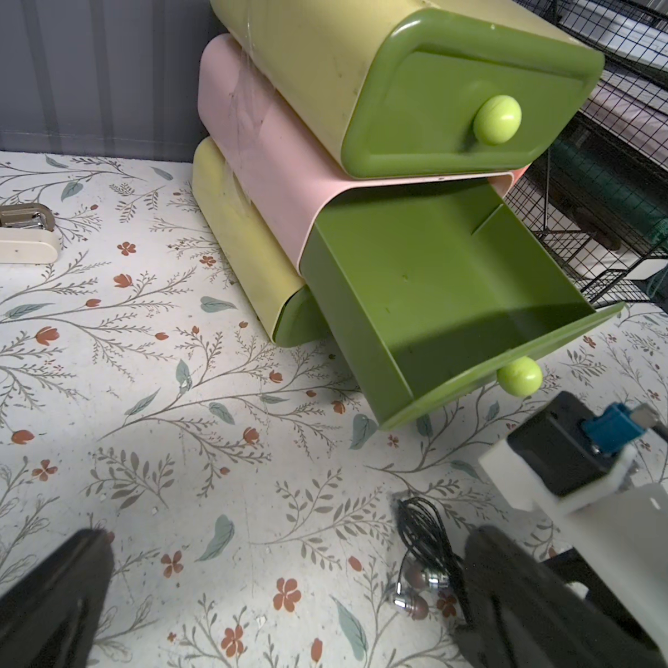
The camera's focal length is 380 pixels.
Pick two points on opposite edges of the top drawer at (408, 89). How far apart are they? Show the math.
Physical size ≈ 20.6 cm
Opposite edges: (278, 89), (592, 89)
Size in the image = 592 - 278 = 314 px
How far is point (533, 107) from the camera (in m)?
0.234
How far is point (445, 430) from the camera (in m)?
0.315
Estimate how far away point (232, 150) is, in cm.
28.7
